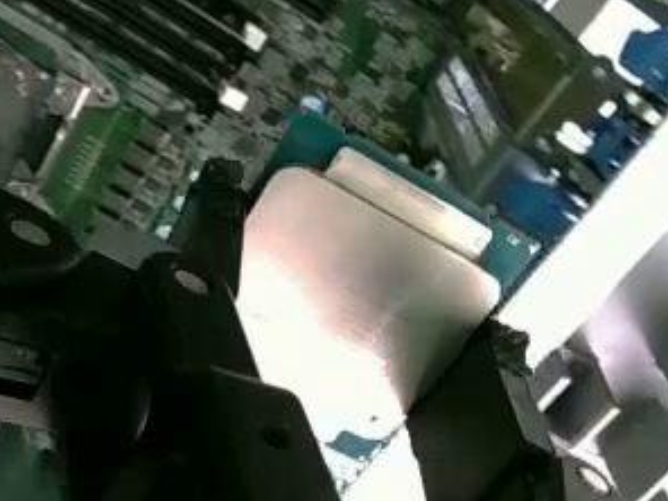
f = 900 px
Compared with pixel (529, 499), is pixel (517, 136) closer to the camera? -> Nope
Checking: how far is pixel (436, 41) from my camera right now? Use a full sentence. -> The camera sees pixel (436, 41) at a depth of 327 mm.
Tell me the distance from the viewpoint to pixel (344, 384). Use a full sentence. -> The distance between the camera and pixel (344, 384) comes out to 152 mm.
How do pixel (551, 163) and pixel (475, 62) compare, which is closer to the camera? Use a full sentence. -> Weighing pixel (551, 163) against pixel (475, 62) for camera distance, the nearer is pixel (551, 163).
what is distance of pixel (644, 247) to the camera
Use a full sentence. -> Pixel (644, 247) sits 193 mm from the camera.
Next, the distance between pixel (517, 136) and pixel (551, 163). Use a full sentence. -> The estimated distance from pixel (551, 163) to pixel (517, 136) is 11 mm.
